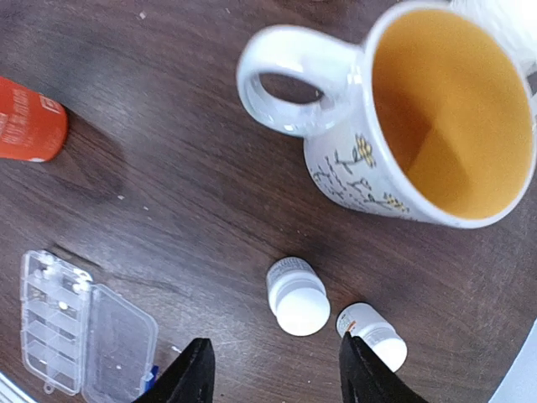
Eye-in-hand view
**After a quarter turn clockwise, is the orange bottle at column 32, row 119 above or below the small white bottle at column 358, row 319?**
above

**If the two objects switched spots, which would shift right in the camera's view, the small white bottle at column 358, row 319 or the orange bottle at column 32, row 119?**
the orange bottle

